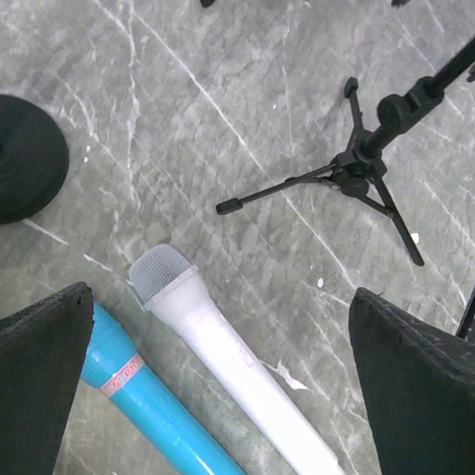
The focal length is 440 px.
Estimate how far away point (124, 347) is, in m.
0.31
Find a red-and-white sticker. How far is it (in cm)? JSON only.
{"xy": [135, 364], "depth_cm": 30.6}
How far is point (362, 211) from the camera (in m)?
0.41
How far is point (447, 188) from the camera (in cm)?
42.8
